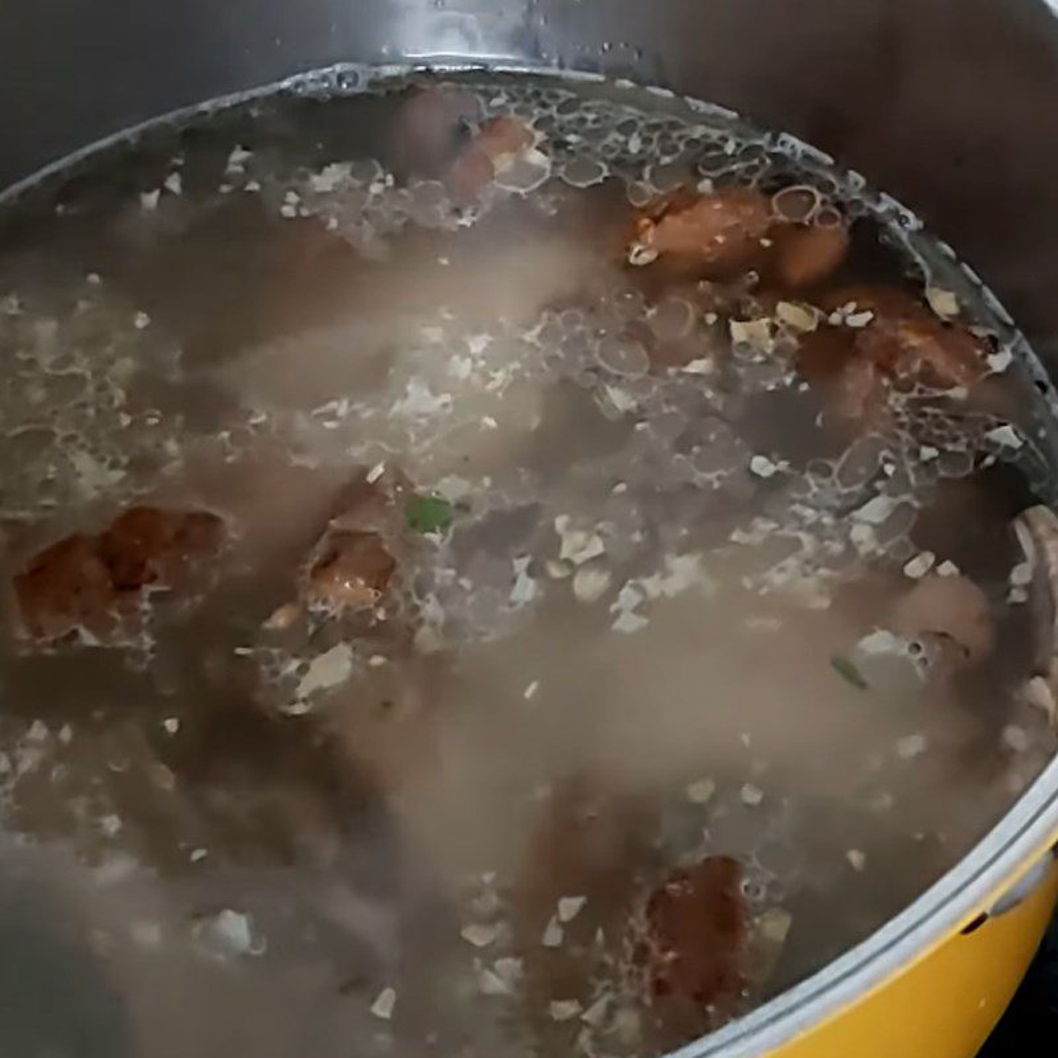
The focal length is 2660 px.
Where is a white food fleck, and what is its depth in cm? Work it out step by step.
Position in the image: (229, 935)
Opposite edges: (199, 927), (263, 944)
Size in pixels = √((263 − 199)² + (944 − 927)²) = 66 px
True size ≈ 1.3 cm
Depth = focal length × true size / size in pixels = 2660 × 1.3 / 66 = 52.4 cm
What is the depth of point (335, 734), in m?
0.540
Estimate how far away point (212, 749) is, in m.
0.540
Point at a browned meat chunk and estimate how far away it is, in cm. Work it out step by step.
Position in the image: (111, 570)
Opposite edges: (21, 615), (220, 520)
Size in pixels = √((220 − 21)² + (615 − 520)²) = 221 px
True size ≈ 4.6 cm
Depth = focal length × true size / size in pixels = 2660 × 4.6 / 221 = 55.4 cm
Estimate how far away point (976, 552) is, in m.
0.563
